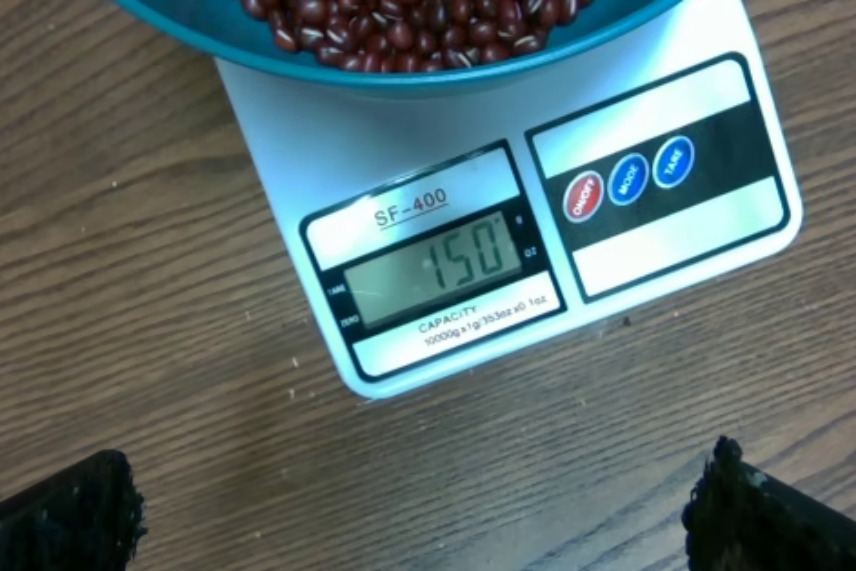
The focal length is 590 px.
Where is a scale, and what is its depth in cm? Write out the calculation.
Location: (500, 211)
Edge pixels: (284, 237), (760, 59)
Span in pixels = √((760 - 284)² + (237 - 59)²) = 508 px
Physical span ≈ 15.2 cm
Distance = focal length × physical span / span in pixels = 590 × 15.2 / 508 = 17.7 cm
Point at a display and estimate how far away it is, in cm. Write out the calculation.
Location: (467, 257)
Edge pixels: (354, 299), (511, 241)
Span in pixels = √((511 - 354)² + (299 - 241)²) = 167 px
Physical span ≈ 5.1 cm
Distance = focal length × physical span / span in pixels = 590 × 5.1 / 167 = 18.0 cm
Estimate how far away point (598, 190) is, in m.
0.179
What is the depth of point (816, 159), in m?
0.194
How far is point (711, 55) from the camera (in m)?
0.173
